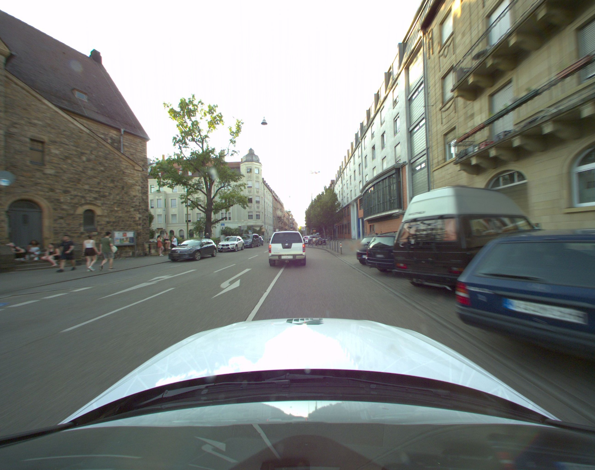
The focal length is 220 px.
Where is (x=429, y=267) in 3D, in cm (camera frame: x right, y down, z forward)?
(292, 76, 509)

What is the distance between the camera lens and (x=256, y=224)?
5137cm

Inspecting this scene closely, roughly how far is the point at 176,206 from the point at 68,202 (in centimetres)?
4200

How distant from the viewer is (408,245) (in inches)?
213

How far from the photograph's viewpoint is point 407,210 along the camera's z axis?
19.6ft

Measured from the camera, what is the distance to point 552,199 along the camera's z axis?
7.73m

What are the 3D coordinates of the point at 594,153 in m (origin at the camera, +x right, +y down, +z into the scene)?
(10.48, -2.83, 7.96)

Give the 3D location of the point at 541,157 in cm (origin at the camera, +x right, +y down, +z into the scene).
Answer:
(867, -271, 806)

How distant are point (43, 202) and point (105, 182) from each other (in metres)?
3.34

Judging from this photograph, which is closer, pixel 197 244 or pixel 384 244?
pixel 384 244

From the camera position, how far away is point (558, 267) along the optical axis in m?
2.91

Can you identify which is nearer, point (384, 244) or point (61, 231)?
point (384, 244)

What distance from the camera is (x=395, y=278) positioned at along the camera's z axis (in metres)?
7.15

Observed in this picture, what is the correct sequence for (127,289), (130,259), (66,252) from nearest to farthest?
(127,289), (66,252), (130,259)

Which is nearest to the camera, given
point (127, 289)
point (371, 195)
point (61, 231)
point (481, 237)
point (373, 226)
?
point (481, 237)

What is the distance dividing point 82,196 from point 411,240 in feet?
62.3

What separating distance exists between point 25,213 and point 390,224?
89.1ft

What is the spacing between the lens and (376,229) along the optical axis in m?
28.6

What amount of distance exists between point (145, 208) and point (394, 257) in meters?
22.5

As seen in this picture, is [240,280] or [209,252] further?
[209,252]

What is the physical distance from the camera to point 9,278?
894 centimetres

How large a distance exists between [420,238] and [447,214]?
3.17 ft

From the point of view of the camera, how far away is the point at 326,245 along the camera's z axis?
98.4ft
